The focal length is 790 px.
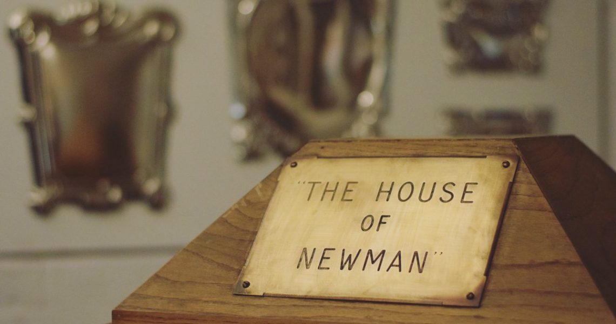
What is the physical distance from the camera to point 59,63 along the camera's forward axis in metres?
3.46

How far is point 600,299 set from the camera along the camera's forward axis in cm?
110

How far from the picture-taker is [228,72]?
3613 mm

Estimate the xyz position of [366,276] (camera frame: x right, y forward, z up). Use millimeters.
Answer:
(93, 1263, -183)

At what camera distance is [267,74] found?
3.63 meters

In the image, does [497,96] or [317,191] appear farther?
[497,96]

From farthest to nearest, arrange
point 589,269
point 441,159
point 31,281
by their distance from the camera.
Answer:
point 31,281
point 441,159
point 589,269

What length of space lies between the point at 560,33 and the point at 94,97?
2154 mm

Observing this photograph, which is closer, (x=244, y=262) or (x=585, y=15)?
(x=244, y=262)

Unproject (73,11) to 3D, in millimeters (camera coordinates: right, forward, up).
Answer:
(-1031, 3488, 662)

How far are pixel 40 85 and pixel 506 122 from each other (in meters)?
2.11

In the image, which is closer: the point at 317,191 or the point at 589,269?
the point at 589,269

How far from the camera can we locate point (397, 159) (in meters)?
1.40

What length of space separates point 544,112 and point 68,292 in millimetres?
2316

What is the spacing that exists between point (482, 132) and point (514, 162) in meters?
2.40

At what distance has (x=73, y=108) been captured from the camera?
11.5ft

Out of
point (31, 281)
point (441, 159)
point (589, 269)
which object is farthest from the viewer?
point (31, 281)

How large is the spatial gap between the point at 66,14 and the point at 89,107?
42 centimetres

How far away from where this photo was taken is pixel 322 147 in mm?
1506

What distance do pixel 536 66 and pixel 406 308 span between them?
2.73 metres

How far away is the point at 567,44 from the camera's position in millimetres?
3699

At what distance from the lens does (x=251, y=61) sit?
361 centimetres

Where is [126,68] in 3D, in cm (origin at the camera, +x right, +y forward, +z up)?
(-81, 351, 41)
